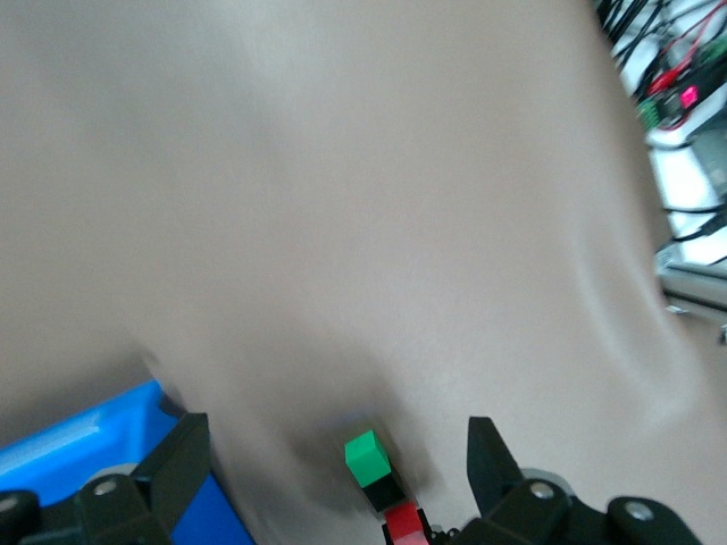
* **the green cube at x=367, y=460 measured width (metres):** 0.038
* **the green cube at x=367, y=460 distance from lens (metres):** 0.438
